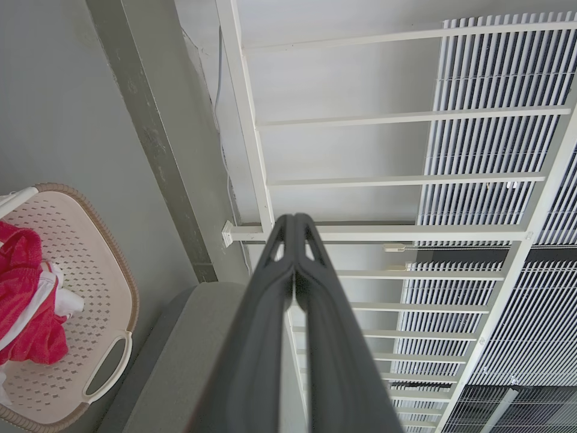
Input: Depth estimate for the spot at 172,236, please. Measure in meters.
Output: 0.80 m
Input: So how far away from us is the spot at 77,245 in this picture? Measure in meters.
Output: 0.43 m
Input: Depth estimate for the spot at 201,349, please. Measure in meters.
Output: 0.58 m
